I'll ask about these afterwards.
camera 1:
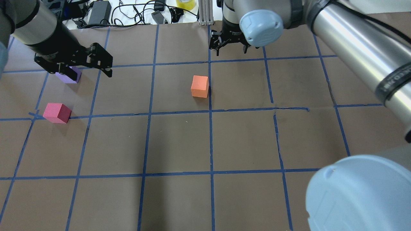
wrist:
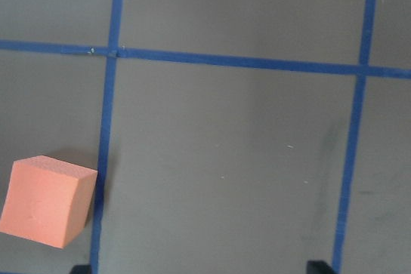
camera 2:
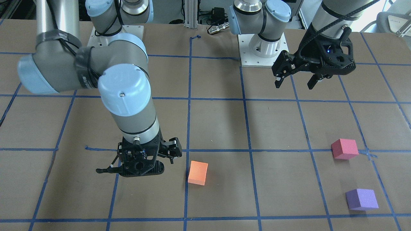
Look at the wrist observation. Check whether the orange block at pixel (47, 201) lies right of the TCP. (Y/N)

N

